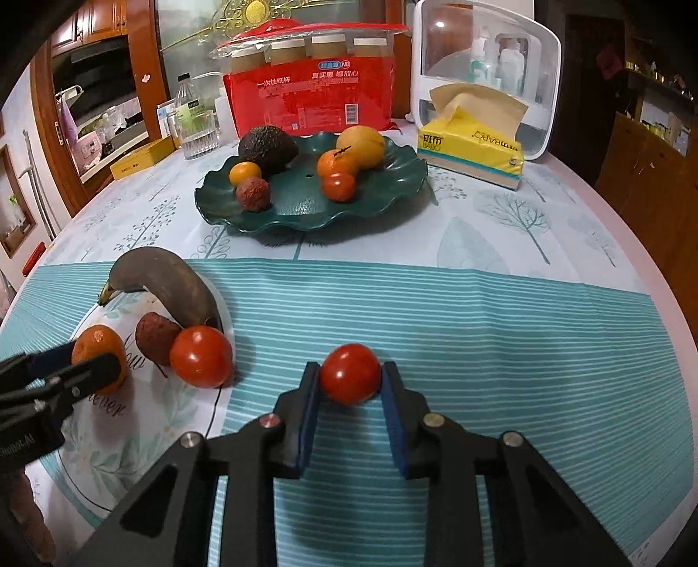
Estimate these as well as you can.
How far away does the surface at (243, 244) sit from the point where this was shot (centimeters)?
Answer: 20.5 centimeters.
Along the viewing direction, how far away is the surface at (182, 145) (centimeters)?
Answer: 39.2 centimeters.
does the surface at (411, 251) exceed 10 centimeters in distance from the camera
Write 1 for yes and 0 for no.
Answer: 1
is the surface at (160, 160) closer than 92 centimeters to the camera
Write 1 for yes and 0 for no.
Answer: 1
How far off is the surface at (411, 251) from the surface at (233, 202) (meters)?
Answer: 0.183 meters.
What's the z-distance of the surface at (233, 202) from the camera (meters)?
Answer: 0.241 meters.
